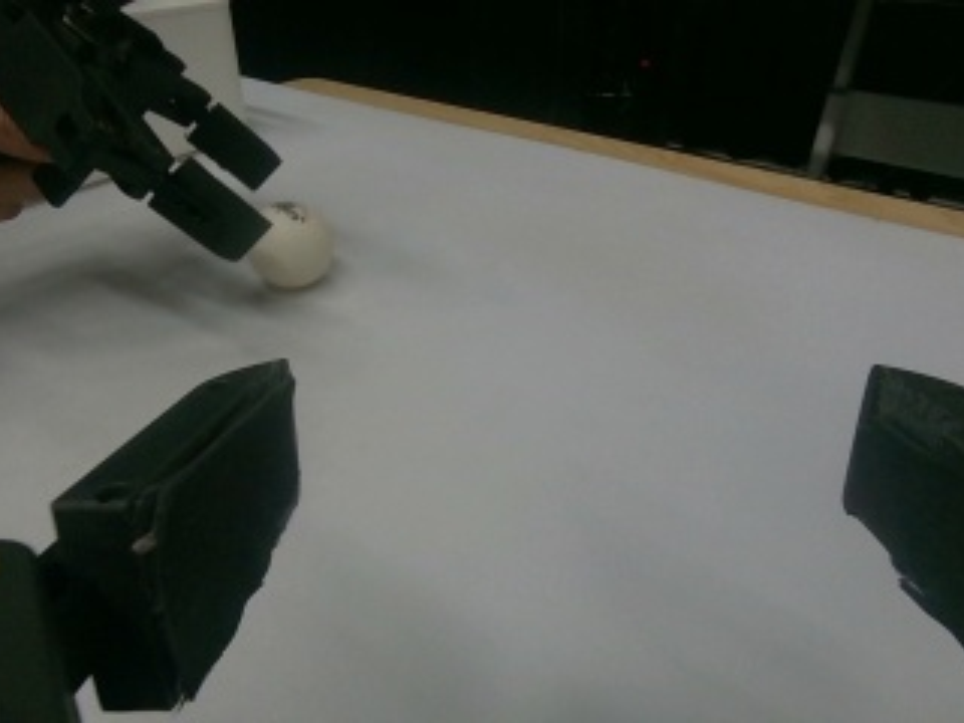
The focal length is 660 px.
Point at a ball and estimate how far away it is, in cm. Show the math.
Pixel: (290, 245)
Edges: (278, 288), (308, 209)
Size in the image = sqrt((308 - 278)^2 + (288 - 209)^2) = 85 px
Actual size ≈ 3.9 cm
Distance from the camera = focal length * actual size / size in the image = 660 * 3.9 / 85 = 30.3 cm
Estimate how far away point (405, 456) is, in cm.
22.6
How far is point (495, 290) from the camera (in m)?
0.314
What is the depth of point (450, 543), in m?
0.197
